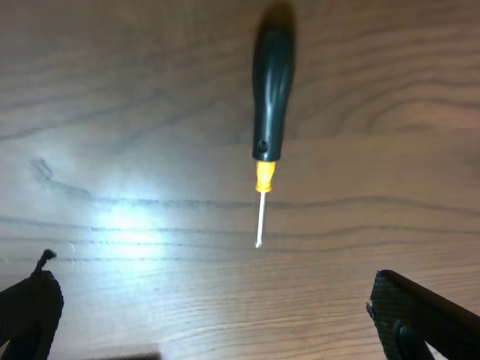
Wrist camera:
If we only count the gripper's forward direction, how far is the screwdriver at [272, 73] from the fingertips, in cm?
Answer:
10.6
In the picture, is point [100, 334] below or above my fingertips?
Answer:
below
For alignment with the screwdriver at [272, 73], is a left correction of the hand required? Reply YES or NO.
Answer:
NO
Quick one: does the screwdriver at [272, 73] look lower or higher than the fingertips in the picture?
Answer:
higher
